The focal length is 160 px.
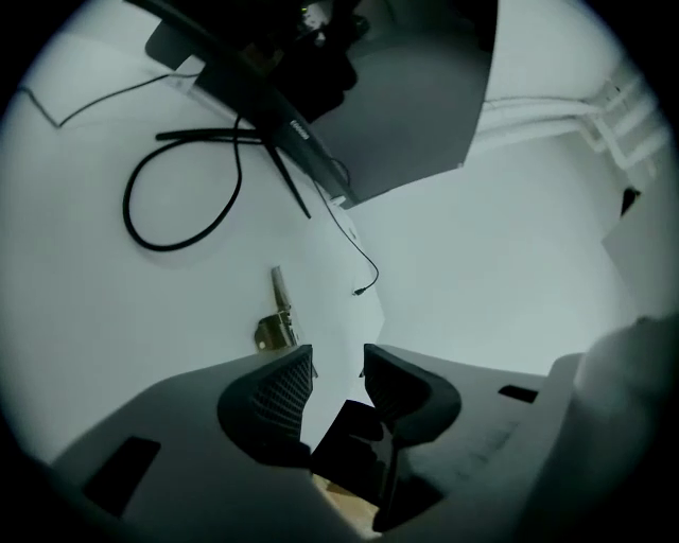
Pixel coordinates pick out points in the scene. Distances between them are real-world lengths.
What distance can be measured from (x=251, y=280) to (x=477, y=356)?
1.172 metres

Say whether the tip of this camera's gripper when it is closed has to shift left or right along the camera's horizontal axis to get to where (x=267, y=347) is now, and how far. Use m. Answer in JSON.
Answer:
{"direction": "left", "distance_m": 0.090}

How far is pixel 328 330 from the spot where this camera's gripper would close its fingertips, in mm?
206

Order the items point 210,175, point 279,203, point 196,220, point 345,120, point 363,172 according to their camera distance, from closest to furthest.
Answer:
point 196,220
point 210,175
point 345,120
point 279,203
point 363,172

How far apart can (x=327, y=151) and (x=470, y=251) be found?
863mm

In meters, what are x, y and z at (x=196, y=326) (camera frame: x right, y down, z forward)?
(-0.123, 0.050, 0.106)

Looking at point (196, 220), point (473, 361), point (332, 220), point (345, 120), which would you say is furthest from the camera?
point (473, 361)

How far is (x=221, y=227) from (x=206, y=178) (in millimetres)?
71

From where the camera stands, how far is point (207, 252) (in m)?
0.137

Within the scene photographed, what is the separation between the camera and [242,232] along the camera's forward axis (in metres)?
0.188

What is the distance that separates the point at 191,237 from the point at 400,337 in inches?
39.02

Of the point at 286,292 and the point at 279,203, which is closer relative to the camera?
the point at 286,292

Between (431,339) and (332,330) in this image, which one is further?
(431,339)

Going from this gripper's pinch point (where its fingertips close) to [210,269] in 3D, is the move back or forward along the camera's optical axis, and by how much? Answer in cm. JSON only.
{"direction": "forward", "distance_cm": 2.6}

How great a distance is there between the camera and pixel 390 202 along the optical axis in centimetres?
86.3

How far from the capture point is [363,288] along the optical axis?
496mm

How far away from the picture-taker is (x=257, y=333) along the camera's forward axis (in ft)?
0.532

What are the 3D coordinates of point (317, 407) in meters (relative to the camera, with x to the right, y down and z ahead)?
(-0.033, 0.209, 0.195)

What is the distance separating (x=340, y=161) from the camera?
1.001 feet

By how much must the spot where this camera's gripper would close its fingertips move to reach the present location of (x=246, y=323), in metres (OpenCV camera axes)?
(-0.109, 0.007, 0.045)

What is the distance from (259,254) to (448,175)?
3.397 ft

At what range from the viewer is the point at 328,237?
0.470 m

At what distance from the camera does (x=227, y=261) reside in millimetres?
157

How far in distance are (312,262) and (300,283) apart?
74 mm

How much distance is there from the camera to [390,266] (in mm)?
873

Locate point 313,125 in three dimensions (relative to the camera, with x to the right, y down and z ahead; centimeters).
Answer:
(-4.3, -23.4, 20.9)

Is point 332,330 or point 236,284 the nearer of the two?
point 236,284
